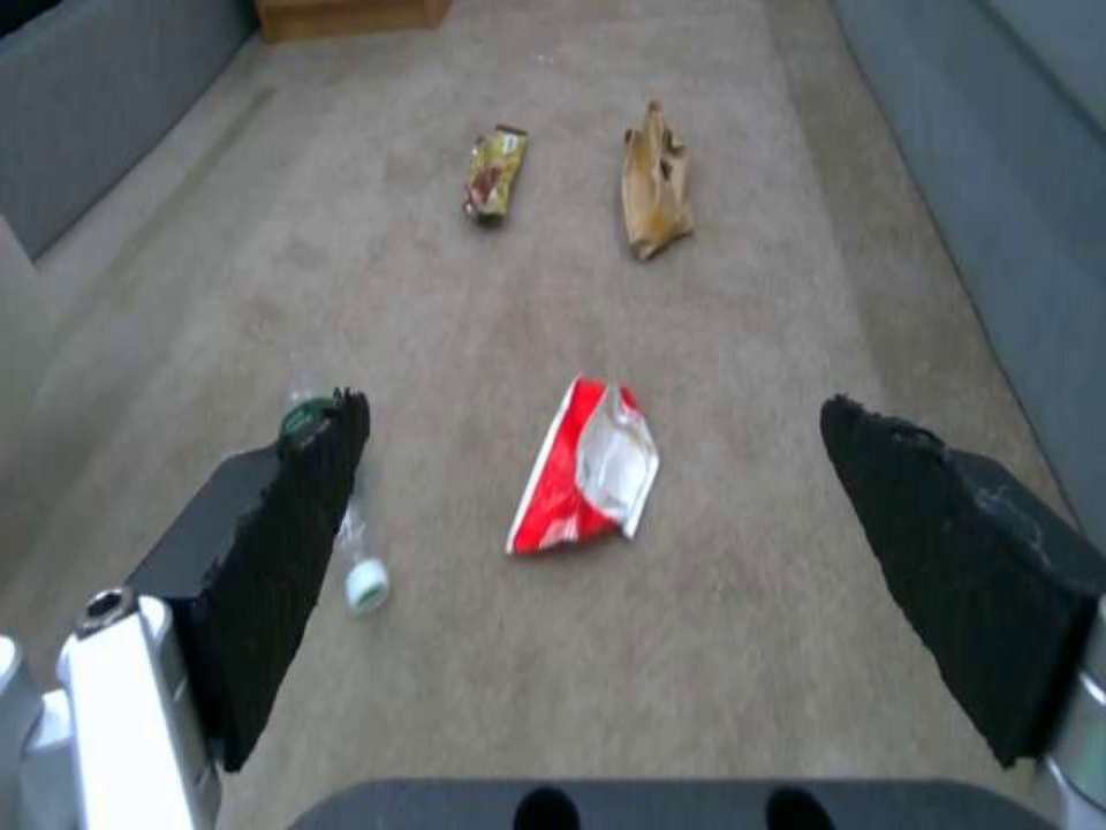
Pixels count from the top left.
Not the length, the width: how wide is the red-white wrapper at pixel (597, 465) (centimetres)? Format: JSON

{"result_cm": 9.5}

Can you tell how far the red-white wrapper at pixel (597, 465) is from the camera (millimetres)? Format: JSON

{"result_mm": 463}

